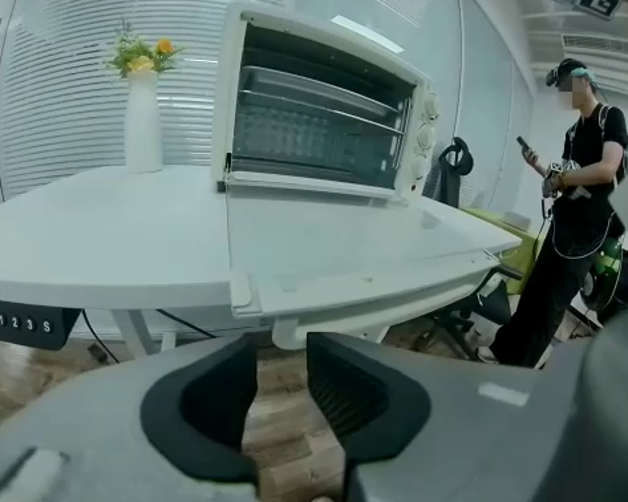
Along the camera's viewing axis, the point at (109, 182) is 248 mm out.
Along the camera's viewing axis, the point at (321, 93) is 281 mm out.
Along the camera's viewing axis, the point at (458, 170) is 974 mm out.
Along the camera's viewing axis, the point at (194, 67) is 401 mm out.
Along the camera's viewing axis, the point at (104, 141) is 363 mm out.
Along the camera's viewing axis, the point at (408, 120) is 339 mm out.
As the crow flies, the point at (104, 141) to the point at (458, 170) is 1578 mm.
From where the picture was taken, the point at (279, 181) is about 284 mm away.
